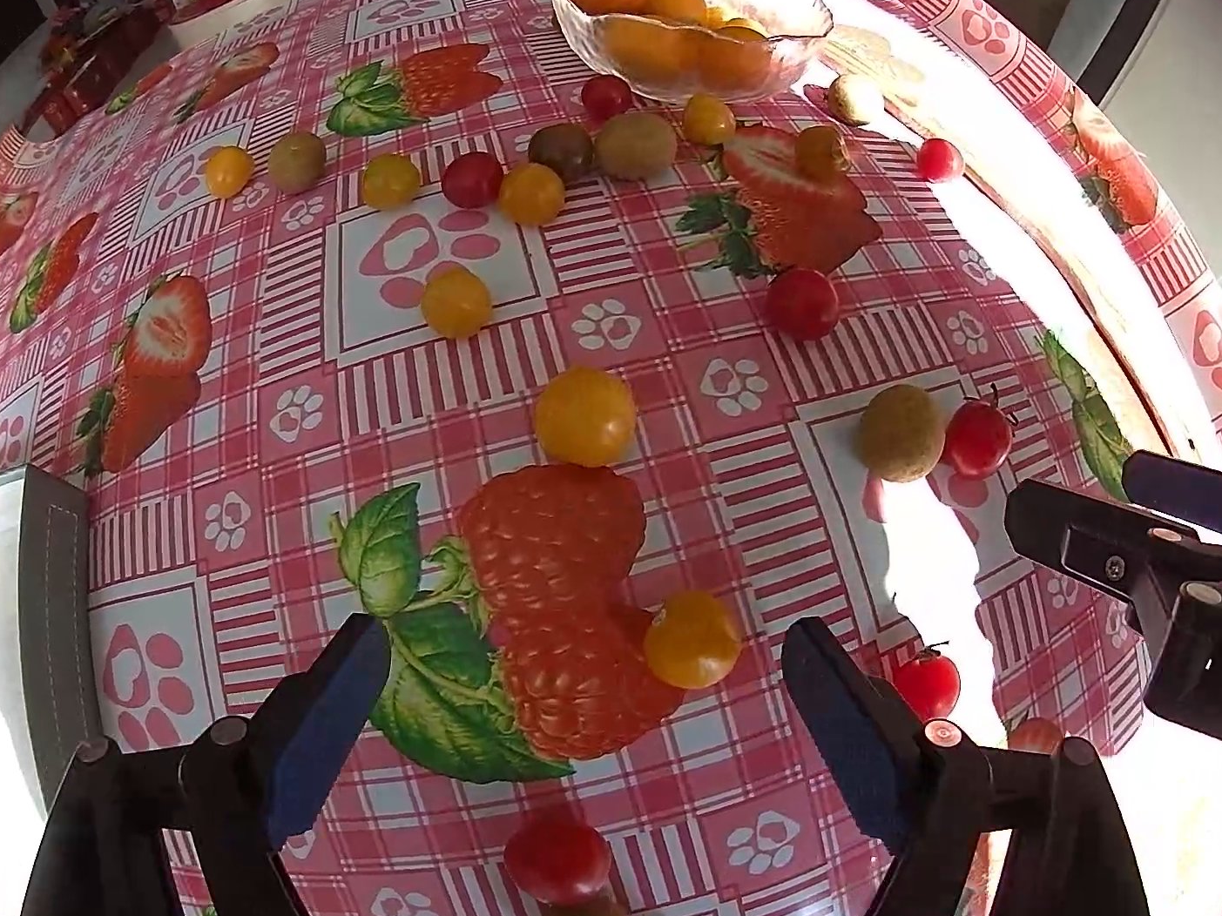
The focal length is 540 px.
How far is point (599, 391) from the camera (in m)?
0.125
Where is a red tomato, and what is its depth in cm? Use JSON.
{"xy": [556, 858], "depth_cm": 9.5}
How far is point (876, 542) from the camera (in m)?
0.130
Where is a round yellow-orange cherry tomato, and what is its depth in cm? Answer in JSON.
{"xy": [691, 641], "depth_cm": 10.9}
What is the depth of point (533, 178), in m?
0.150
